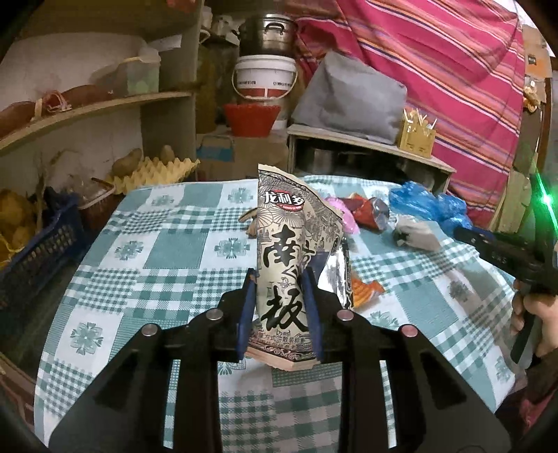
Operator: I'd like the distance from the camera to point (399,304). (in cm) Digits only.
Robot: 22
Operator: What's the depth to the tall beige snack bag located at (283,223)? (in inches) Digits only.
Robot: 5
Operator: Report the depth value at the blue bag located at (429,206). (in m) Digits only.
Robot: 0.24
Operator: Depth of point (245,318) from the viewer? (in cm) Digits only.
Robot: 8
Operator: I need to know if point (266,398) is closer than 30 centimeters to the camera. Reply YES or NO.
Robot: YES
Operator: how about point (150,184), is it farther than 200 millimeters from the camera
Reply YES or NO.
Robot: YES
